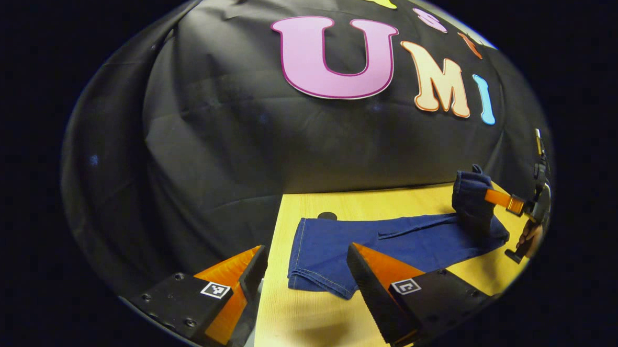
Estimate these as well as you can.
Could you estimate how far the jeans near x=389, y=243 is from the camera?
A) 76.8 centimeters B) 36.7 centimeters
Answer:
B) 36.7 centimeters
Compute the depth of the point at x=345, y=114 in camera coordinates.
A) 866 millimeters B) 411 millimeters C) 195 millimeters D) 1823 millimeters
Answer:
B) 411 millimeters
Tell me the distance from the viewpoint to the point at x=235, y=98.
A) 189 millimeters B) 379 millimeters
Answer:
B) 379 millimeters
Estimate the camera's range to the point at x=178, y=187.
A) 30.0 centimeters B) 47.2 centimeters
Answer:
B) 47.2 centimeters
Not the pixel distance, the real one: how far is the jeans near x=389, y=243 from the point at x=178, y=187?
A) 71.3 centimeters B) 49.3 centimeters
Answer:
A) 71.3 centimeters
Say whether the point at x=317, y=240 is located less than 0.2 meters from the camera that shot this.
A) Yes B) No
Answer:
B) No
